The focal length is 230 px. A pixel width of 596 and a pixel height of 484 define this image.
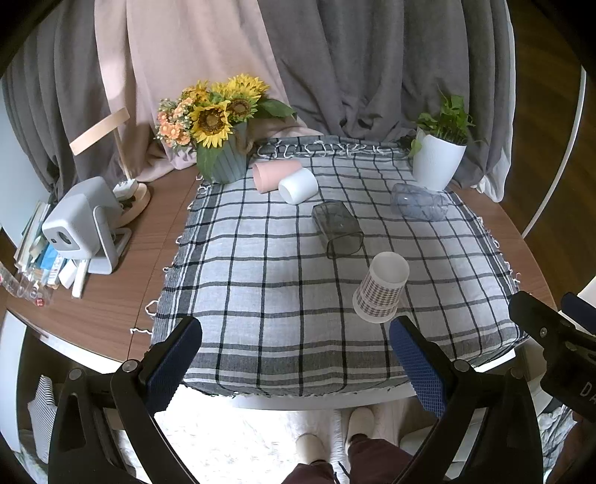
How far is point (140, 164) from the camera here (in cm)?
60.8

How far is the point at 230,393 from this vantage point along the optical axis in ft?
0.97

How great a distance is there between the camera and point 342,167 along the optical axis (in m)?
0.58

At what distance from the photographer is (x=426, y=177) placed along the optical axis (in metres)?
0.51

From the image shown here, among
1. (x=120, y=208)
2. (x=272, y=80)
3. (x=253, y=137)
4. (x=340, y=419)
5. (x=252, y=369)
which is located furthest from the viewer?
(x=340, y=419)

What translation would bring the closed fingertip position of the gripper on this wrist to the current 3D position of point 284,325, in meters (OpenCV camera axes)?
(-0.015, 0.070, 0.190)

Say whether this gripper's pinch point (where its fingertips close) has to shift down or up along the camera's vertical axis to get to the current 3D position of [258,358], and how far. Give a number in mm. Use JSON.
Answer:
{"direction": "down", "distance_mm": 112}

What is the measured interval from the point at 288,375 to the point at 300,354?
3.4cm

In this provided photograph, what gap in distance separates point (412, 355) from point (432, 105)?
0.70 m

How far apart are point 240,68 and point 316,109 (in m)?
0.26

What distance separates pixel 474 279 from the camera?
0.34 meters

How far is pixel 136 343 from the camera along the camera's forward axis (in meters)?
0.30

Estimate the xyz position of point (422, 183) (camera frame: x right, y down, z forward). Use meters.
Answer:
(0.346, -0.187, 0.532)

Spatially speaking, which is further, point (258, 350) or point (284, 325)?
point (284, 325)

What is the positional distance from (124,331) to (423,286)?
1.767 ft

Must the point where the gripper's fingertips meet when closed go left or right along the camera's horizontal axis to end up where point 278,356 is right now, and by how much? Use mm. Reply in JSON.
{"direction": "left", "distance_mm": 23}

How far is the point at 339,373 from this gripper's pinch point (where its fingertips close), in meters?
0.20

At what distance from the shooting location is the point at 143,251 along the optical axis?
43.3cm

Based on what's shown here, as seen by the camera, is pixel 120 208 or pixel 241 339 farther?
pixel 120 208

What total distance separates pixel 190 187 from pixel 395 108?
0.61 meters

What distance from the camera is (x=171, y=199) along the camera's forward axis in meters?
0.55

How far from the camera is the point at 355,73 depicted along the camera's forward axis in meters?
0.44

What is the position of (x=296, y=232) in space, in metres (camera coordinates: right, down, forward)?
(0.003, -0.038, 0.436)

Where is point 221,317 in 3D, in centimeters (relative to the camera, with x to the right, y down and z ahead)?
(-11.4, 9.9, 33.1)

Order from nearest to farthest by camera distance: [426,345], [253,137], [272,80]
[426,345] < [272,80] < [253,137]

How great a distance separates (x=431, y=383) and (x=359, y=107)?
672 mm
